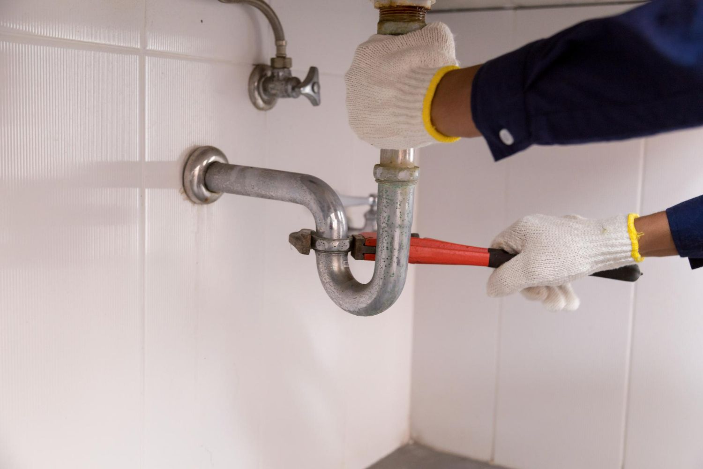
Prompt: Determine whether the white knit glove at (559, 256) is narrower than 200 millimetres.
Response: Yep

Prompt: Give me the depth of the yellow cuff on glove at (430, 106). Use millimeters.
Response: Approximately 906 millimetres

